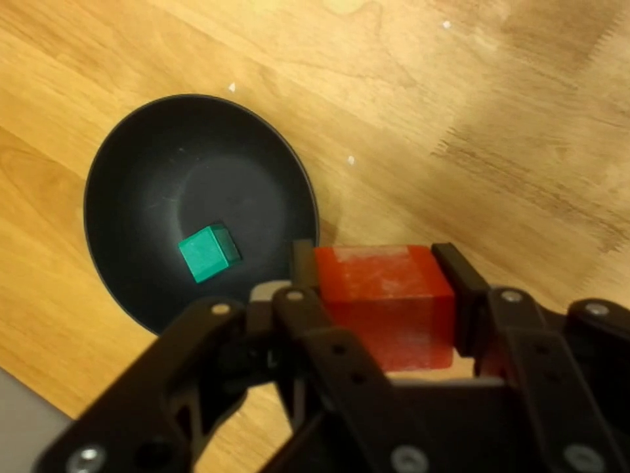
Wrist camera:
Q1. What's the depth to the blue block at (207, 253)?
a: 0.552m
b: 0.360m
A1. b: 0.360m

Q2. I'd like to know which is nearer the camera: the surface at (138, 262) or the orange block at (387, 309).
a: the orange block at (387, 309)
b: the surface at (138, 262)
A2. a: the orange block at (387, 309)

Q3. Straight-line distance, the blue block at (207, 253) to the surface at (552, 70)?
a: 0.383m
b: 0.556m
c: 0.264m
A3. c: 0.264m

